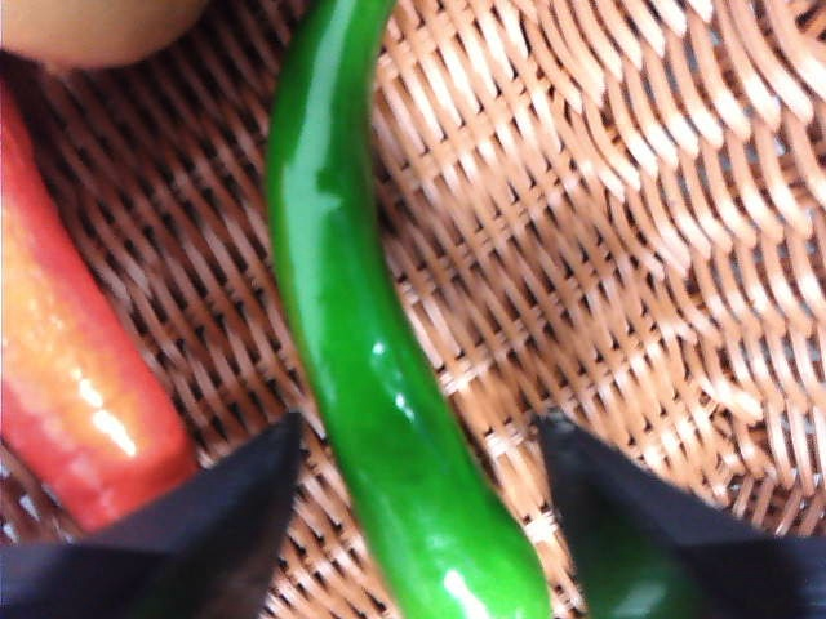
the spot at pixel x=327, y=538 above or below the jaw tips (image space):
below
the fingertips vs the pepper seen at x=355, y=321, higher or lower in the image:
lower
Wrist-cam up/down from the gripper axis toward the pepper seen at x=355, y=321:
up
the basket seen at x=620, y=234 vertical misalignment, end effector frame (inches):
1.6 up
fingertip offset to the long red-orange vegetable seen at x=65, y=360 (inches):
2.5 to the left, 1.0 up, 0.8 back
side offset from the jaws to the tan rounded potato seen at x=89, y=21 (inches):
2.0 to the left
